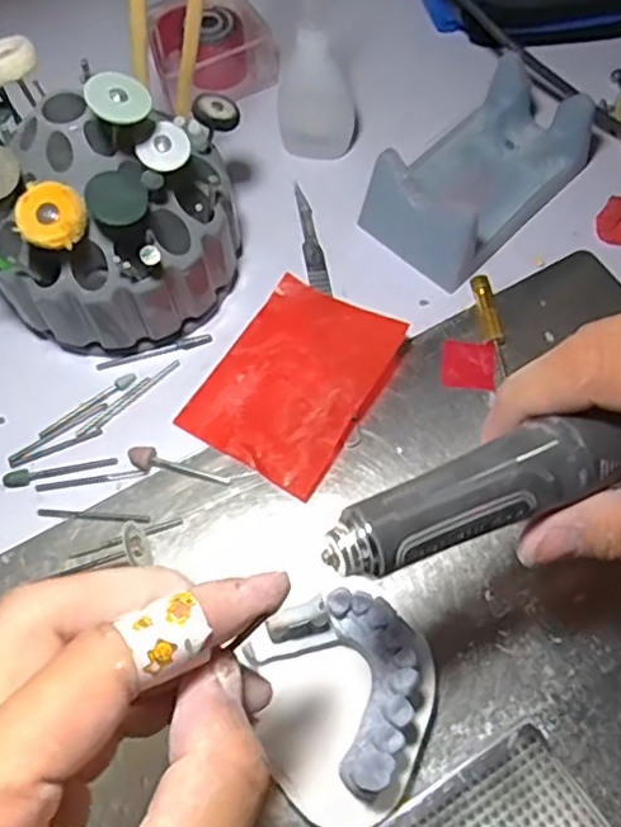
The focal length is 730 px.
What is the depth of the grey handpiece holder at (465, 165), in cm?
34.3
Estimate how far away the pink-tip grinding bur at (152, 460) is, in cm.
28.9
